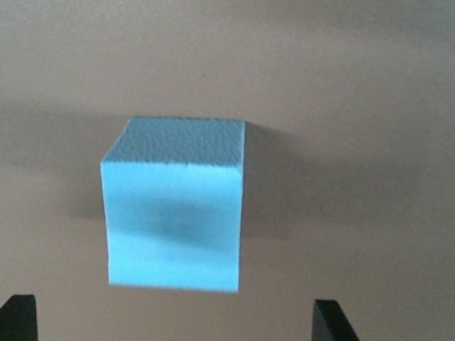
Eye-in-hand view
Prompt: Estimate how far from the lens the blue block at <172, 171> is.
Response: about 18.1 cm

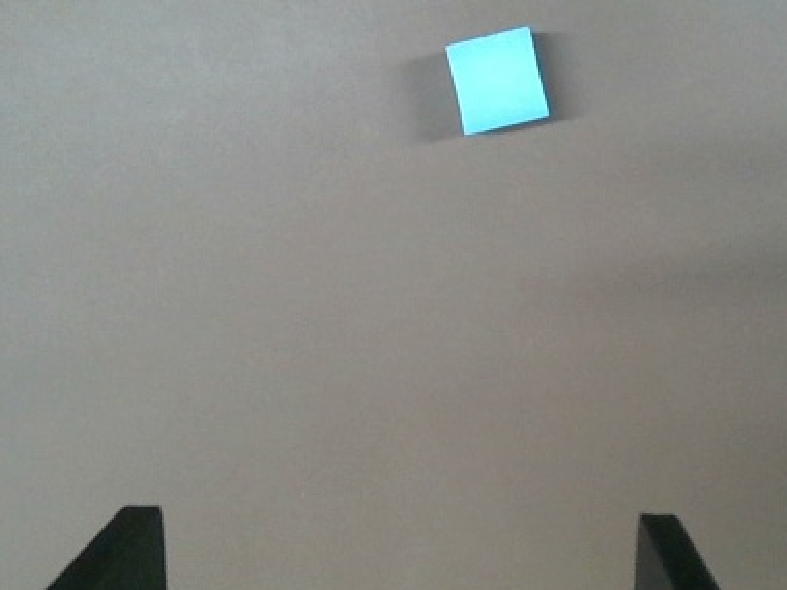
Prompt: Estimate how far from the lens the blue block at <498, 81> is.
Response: about 54.3 cm

